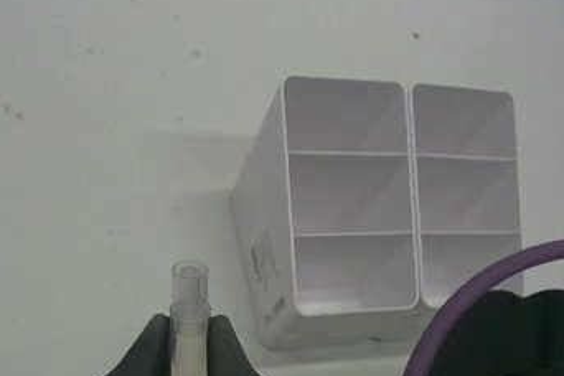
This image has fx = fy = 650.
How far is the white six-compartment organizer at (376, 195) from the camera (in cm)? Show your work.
Actual size ≈ 21.3 cm
Edge pixels: (235, 214), (518, 202)
Size in the image = √((518 − 235)² + (214 − 202)²) = 283 px
Distance from the camera = focal length × actual size ÷ size in the image = 650 × 21.3 ÷ 283 = 48.9 cm
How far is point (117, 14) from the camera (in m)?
0.593
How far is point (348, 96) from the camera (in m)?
0.451
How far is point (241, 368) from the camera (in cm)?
11.2
